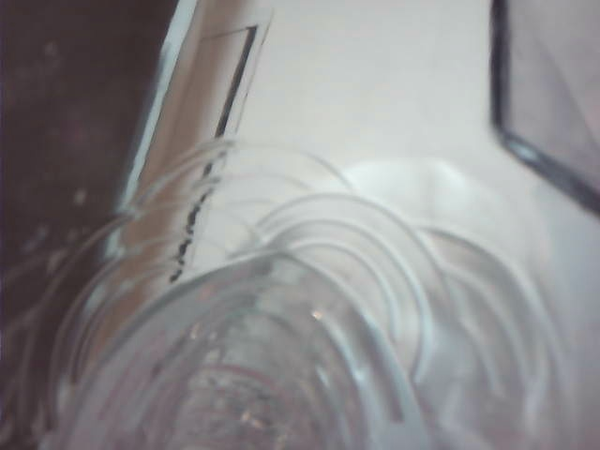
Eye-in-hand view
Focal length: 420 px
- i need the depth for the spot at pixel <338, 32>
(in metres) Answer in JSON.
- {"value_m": 0.26}
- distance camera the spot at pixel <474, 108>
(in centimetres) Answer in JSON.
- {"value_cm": 18}
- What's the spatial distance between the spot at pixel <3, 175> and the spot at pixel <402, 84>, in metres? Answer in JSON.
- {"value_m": 0.33}
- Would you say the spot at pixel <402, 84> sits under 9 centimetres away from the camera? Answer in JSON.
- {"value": false}
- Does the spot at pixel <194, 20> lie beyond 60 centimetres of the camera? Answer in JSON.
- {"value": false}
